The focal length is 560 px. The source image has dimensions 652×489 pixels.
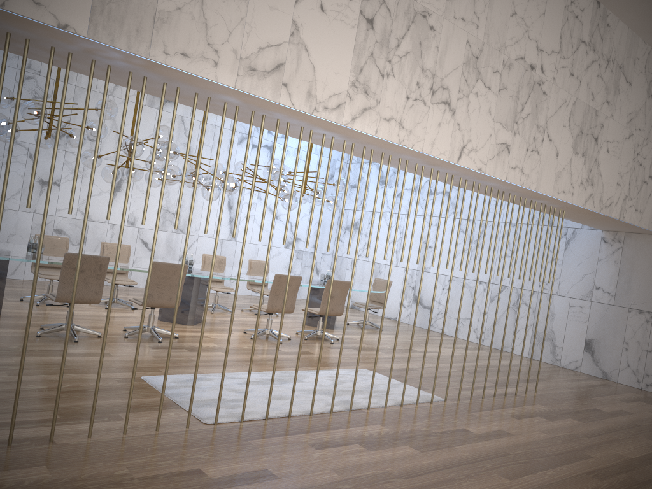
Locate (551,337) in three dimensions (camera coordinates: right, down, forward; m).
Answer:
(4.10, 1.70, 10.29)

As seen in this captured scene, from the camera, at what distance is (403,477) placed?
3955 mm

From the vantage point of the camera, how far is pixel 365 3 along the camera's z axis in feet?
15.0

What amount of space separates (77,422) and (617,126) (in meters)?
7.32

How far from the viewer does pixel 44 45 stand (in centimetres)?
358

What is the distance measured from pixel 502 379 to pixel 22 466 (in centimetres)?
645

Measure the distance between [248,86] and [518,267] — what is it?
27.3 feet

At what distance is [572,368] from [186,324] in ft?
21.8

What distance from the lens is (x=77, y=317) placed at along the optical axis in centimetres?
776

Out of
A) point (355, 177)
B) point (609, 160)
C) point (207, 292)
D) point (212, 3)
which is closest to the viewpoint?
point (212, 3)

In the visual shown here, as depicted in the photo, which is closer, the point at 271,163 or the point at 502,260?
the point at 271,163

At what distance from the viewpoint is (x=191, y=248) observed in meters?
12.5

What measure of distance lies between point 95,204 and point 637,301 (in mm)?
9982

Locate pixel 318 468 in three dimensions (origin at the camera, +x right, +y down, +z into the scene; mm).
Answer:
(-54, 1536, 3865)

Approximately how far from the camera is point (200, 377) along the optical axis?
561cm

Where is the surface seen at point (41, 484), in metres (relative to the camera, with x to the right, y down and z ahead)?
(-1.54, 1.31, 3.07)

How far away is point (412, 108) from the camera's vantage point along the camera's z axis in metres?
5.05

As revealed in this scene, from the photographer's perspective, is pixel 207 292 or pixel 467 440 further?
pixel 467 440

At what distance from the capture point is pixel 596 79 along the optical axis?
7.12 metres

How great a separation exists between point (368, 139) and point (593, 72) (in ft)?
12.5

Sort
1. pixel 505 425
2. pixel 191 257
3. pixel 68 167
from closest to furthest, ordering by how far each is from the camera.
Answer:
1. pixel 505 425
2. pixel 191 257
3. pixel 68 167

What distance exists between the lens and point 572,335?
32.8 ft

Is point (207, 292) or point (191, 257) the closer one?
point (207, 292)
